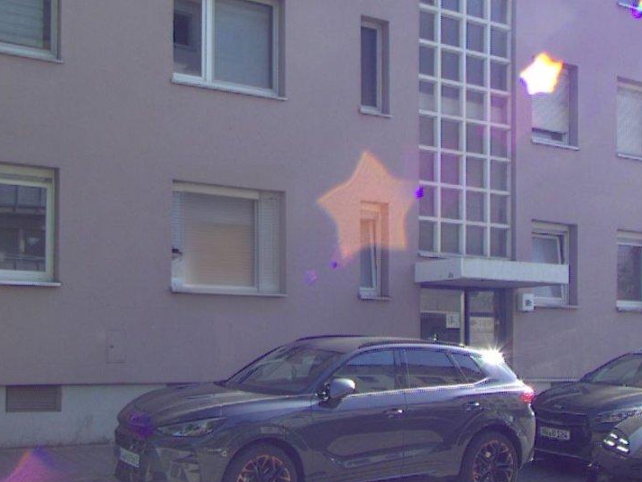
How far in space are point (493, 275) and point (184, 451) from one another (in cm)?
841

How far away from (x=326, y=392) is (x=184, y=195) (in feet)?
17.0

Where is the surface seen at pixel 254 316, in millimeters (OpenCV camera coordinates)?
(-968, 1032, 12634)

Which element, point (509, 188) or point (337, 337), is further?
point (509, 188)

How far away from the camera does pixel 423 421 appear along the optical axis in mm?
8609

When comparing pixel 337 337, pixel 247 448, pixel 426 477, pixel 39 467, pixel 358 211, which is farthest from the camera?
pixel 358 211

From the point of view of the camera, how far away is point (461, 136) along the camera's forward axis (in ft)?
55.1

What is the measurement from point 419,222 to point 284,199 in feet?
9.28

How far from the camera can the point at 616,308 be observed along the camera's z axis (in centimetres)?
1712

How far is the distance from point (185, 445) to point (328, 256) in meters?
6.35

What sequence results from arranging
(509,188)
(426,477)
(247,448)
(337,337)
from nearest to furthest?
(247,448) < (426,477) < (337,337) < (509,188)

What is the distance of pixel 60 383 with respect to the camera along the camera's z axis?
1095cm

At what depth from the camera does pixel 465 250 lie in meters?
13.6

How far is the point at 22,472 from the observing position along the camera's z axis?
8.58 metres

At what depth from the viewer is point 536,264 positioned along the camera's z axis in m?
14.5

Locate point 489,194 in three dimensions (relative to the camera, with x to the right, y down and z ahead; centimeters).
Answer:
(293, -75, 1614)

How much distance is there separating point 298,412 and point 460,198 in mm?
9463

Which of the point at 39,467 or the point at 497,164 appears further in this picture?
the point at 497,164

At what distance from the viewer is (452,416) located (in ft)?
28.5

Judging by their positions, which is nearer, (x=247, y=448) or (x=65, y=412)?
(x=247, y=448)

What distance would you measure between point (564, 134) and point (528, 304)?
318 centimetres

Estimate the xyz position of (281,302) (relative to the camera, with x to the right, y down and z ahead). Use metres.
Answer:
(-0.59, 0.87, 12.92)

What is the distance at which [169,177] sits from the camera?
40.2ft
